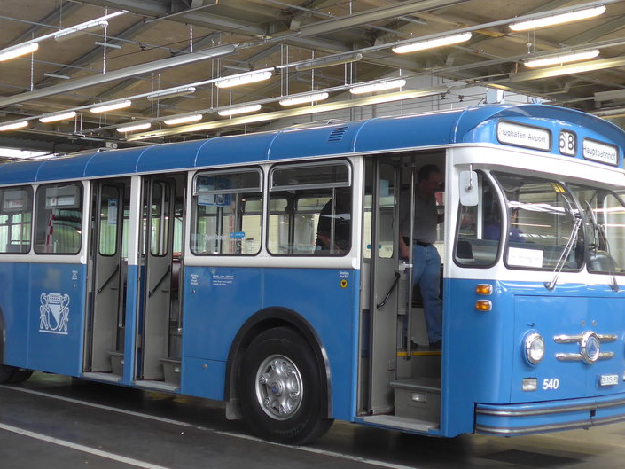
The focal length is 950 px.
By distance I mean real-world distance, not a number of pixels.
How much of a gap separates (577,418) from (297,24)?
39.0 ft

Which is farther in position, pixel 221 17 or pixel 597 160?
pixel 221 17

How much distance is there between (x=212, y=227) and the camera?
32.3 feet

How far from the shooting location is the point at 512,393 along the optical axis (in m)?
7.62

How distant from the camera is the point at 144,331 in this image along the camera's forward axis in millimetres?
10641

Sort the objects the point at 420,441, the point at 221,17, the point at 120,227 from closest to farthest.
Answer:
the point at 420,441 < the point at 120,227 < the point at 221,17

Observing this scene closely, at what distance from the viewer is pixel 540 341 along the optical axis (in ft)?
25.6

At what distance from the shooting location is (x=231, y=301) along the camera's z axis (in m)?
9.49

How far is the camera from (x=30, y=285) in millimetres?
11984

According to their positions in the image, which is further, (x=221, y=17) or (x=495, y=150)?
(x=221, y=17)

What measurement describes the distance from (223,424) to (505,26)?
38.4ft

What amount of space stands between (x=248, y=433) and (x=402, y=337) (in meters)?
2.01

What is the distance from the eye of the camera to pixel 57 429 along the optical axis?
9429 mm

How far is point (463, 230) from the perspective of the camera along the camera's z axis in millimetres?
7831

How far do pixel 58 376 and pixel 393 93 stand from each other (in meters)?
10.7

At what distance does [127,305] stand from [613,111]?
15600 millimetres

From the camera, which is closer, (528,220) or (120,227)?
(528,220)

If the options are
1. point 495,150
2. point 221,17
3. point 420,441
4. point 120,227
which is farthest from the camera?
point 221,17

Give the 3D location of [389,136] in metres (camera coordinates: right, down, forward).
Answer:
(0.67, -0.86, 8.35)

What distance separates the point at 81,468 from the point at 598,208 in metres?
5.06

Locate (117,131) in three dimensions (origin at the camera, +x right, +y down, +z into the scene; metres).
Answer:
(-6.48, -3.41, 31.21)

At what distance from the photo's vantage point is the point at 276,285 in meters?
9.08

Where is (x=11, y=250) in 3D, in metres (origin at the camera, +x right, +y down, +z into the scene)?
(-4.00, 0.22, 12.43)
